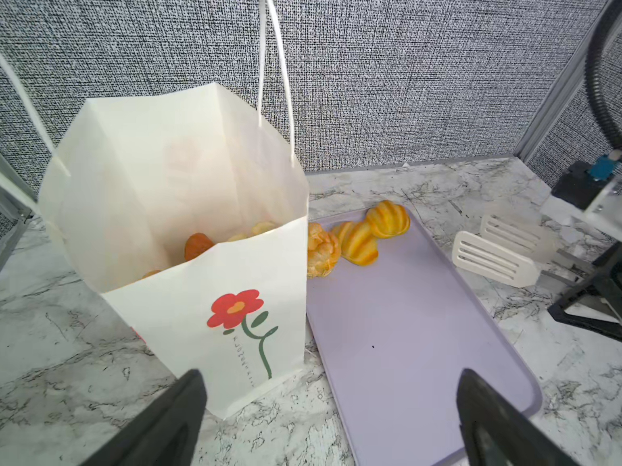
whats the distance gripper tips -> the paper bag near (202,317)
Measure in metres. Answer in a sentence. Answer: It's 0.105 m.
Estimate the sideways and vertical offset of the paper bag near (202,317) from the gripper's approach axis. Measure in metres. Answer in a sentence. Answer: Move the gripper 0.076 m to the left and 0.034 m down.
